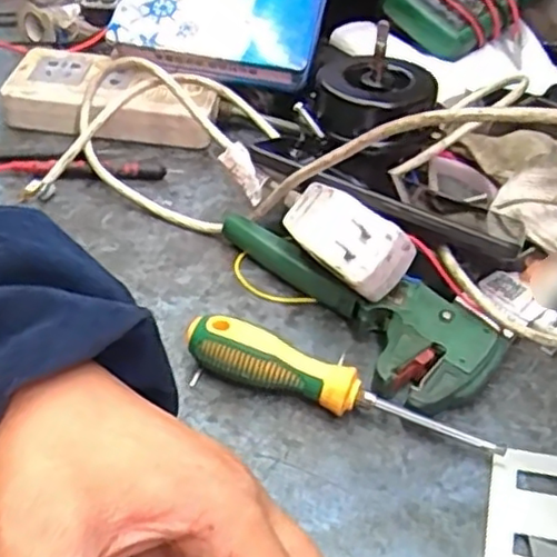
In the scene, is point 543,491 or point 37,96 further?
point 37,96

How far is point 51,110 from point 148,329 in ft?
0.947

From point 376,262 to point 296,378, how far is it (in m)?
0.069

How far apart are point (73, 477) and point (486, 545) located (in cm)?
18.2

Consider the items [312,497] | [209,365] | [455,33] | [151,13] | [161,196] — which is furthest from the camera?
[455,33]

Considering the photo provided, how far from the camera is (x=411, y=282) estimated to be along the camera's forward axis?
0.396 metres

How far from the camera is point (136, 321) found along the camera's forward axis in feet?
0.886

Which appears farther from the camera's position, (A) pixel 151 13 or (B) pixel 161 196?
(A) pixel 151 13

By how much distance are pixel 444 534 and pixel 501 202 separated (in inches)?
8.86

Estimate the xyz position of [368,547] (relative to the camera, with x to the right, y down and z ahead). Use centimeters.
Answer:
(3.8, 11.3, 30.8)

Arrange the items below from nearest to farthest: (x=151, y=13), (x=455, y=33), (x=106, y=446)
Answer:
(x=106, y=446) → (x=151, y=13) → (x=455, y=33)

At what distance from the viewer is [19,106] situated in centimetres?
51.6

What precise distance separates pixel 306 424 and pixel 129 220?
18.6cm

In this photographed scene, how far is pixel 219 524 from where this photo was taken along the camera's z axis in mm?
231

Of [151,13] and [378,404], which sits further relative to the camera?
[151,13]

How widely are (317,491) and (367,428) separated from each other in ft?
0.142

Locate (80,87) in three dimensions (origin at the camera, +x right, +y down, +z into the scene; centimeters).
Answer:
(-14.0, -13.5, 51.4)

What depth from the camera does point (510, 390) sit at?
0.377m

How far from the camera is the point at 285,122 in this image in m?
0.538

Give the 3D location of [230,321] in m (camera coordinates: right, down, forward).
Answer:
(-0.024, 0.021, 0.359)

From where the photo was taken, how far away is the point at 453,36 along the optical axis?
59.0 cm

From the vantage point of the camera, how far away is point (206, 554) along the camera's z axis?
0.763ft

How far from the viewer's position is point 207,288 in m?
0.420
